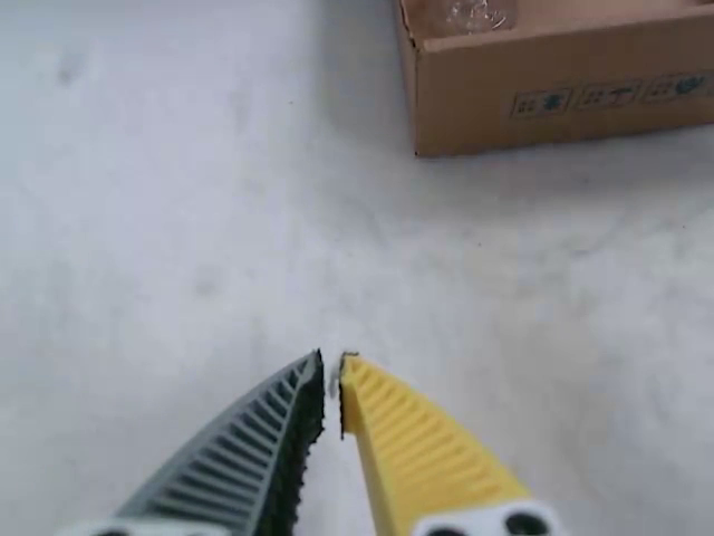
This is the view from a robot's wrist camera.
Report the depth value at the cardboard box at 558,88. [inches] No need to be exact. Roughly 7 inches
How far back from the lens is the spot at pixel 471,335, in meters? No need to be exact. Roughly 0.18 meters
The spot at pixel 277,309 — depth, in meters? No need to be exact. Roughly 0.18 meters
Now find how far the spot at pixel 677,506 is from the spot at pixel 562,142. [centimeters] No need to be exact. Roughly 13 centimeters
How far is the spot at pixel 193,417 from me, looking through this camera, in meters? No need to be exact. Roughly 0.17 meters
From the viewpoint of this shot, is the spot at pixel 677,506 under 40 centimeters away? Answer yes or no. Yes
